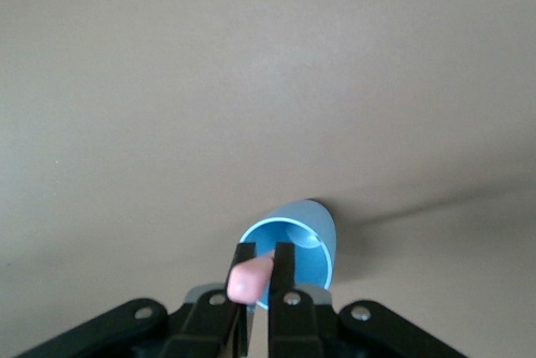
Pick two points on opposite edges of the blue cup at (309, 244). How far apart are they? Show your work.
Physical size ≈ 6.3 cm
Edges: (269, 214), (333, 263)
Size in pixels = sqrt((333 - 269)^2 + (263 - 214)^2) = 81 px
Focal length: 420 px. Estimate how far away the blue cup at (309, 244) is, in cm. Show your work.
Distance from the camera = focal length * physical size / size in pixels = 420 * 6.3 / 81 = 32.7 cm
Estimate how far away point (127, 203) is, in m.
0.475
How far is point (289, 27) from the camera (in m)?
0.418
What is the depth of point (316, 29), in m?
0.412
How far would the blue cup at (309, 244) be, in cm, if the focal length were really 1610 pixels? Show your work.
Distance from the camera = focal length * physical size / size in pixels = 1610 * 6.3 / 81 = 125.2 cm
